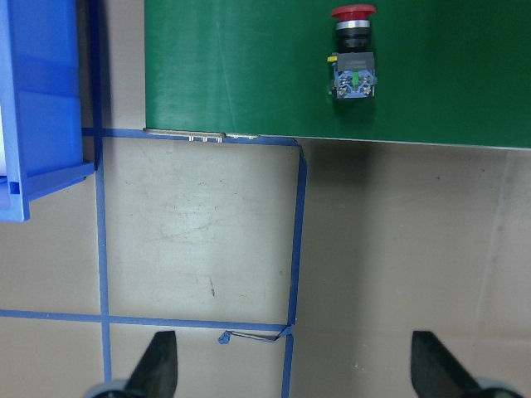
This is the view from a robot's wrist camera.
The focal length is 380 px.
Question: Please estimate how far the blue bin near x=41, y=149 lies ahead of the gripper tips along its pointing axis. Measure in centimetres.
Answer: approximately 20.8 centimetres

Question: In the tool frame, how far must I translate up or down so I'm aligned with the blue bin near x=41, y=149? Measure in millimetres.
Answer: 82 millimetres up

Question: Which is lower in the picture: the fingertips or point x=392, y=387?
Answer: point x=392, y=387

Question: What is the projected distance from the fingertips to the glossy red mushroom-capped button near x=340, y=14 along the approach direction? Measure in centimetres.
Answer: approximately 19.5 centimetres

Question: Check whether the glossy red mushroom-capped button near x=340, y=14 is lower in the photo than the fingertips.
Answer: no

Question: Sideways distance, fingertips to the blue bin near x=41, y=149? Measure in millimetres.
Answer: 225 millimetres to the left

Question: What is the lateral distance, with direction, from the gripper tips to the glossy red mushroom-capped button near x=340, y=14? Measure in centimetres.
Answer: 4.9 centimetres to the right

